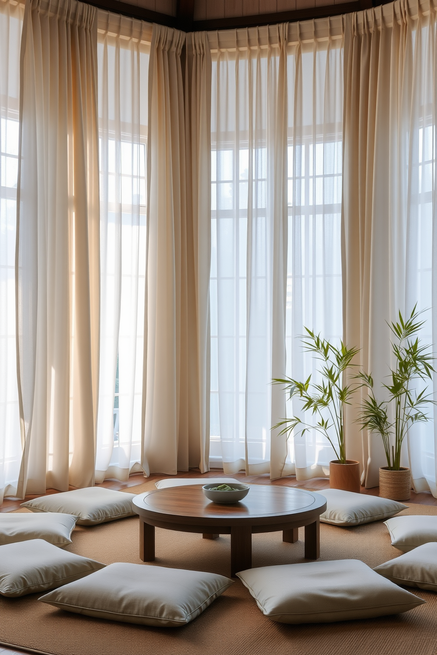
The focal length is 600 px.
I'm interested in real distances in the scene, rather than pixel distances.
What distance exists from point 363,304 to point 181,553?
2.45m

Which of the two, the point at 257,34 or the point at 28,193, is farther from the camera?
the point at 257,34

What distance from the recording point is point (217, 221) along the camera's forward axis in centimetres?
511

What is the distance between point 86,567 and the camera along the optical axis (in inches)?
102

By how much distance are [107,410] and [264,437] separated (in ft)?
4.27

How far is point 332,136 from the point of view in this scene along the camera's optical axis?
482 centimetres

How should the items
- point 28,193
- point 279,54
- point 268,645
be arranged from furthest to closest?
point 279,54
point 28,193
point 268,645

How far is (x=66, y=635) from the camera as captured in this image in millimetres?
2133

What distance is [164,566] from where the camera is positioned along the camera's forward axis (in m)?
2.85

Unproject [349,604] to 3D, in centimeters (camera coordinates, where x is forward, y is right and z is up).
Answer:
(221, 48, -102)

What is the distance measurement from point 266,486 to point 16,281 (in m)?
2.19

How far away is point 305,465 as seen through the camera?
4770mm

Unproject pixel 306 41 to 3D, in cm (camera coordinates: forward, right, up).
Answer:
(493, 72, 235)

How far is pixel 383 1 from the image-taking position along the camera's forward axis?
4742 mm

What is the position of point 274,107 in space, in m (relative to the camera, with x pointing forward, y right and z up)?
(4.97, 0.46, 1.82)

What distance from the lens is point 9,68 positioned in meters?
4.22

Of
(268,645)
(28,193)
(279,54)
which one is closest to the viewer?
(268,645)

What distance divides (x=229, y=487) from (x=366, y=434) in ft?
6.49

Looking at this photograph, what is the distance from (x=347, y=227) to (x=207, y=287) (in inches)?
49.3

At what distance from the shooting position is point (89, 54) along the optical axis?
4.62 m

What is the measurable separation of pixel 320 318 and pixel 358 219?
33.0 inches

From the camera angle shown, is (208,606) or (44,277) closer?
(208,606)

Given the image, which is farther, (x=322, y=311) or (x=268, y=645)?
(x=322, y=311)
